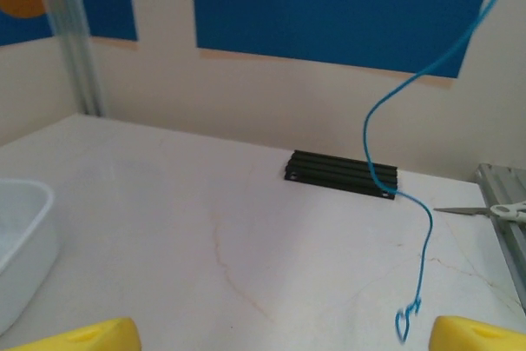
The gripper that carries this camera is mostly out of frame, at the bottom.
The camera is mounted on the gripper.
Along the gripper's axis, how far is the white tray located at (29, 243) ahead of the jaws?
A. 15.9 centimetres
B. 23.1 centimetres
A. 15.9 centimetres
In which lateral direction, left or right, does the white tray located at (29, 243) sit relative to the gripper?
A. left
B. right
A. left
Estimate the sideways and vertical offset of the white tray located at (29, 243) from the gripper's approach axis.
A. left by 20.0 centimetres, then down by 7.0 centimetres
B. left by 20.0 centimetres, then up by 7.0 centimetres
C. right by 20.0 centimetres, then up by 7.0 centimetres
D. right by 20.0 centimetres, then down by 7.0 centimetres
A. left by 20.0 centimetres, then down by 7.0 centimetres
